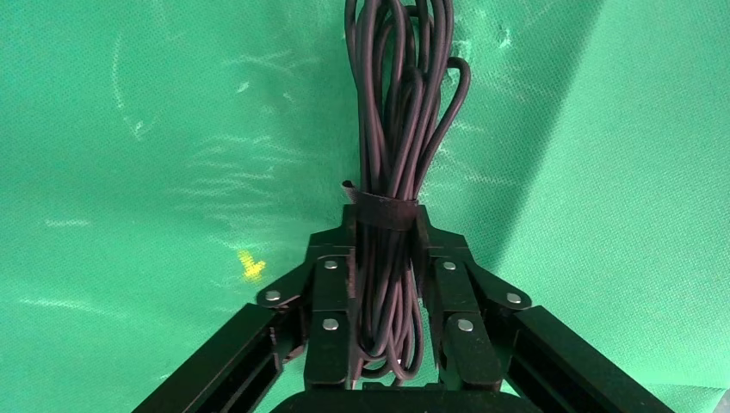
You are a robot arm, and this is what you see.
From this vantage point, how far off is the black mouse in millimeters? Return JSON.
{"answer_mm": null}
Where in the image do you see a strap, and how far from the camera (in millimeters)? Return JSON.
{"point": [385, 214], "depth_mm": 145}
